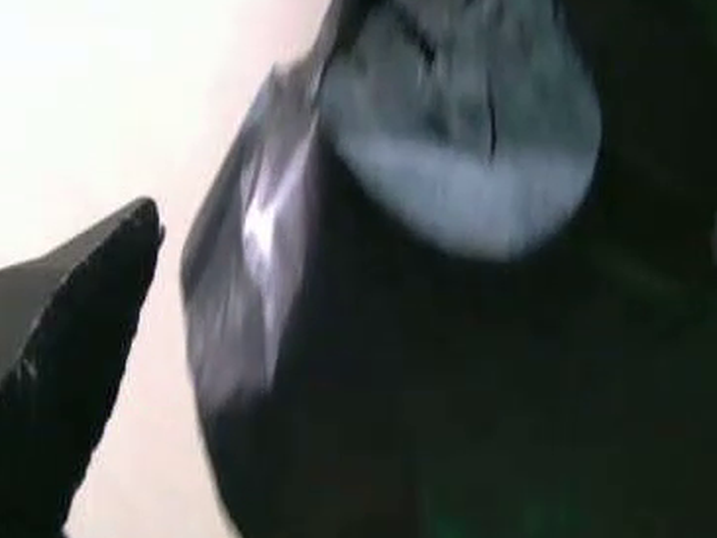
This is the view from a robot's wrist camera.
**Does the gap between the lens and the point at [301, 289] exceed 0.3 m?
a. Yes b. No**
b

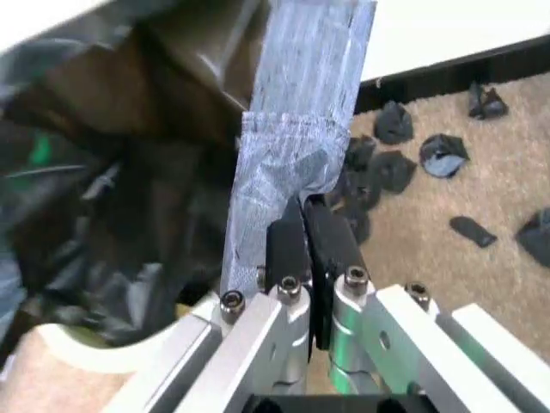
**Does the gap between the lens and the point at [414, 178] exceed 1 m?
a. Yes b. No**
b

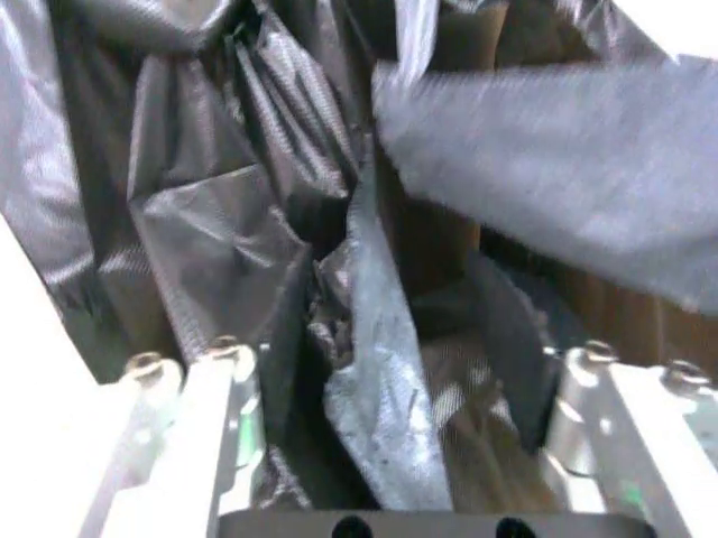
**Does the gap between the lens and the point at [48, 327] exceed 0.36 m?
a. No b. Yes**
a

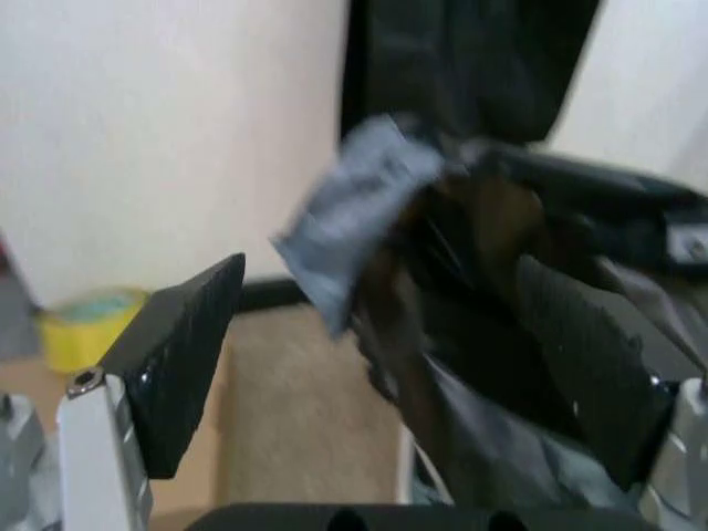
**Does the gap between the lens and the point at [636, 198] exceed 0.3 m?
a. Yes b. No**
b

